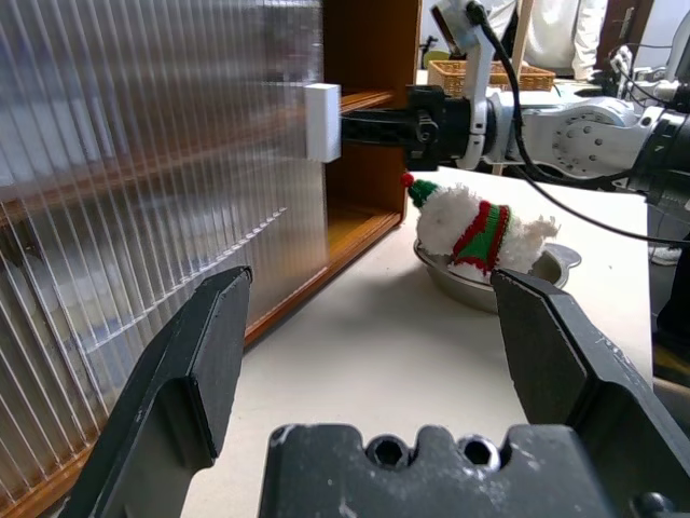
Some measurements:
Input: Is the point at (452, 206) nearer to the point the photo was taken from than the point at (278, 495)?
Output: No.
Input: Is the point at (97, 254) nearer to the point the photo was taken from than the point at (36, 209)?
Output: No.
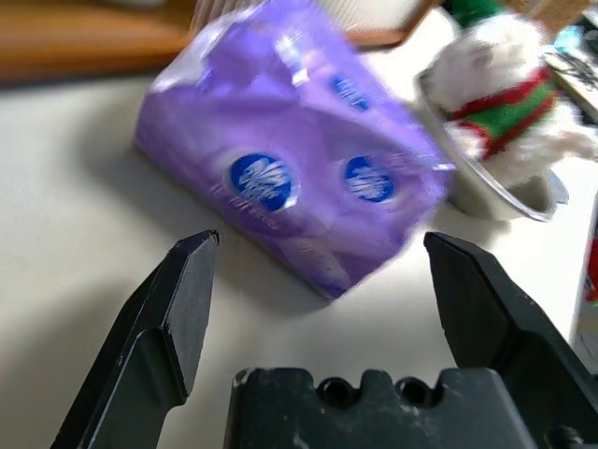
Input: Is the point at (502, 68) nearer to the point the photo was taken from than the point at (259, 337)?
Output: No.
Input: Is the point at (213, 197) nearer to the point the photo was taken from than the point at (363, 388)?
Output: No.
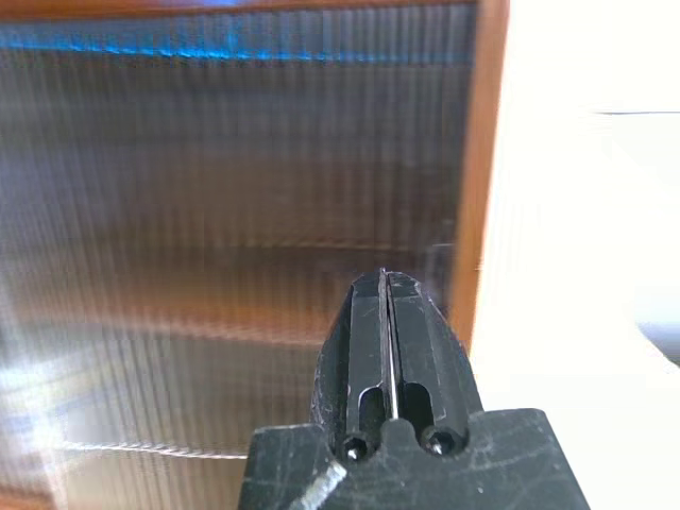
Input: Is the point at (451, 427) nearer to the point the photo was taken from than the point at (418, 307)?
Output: Yes.
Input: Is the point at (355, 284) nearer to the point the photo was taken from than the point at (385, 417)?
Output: No.
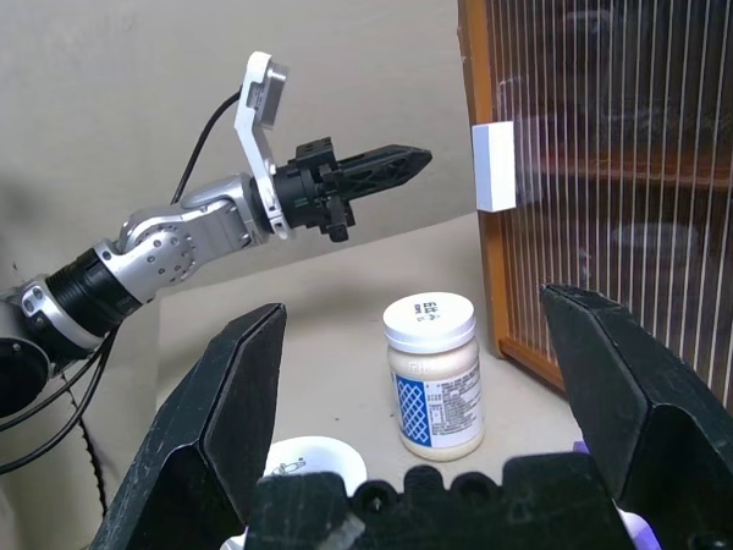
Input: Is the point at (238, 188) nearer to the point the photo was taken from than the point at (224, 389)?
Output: No.
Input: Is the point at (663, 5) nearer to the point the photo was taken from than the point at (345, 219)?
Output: Yes.
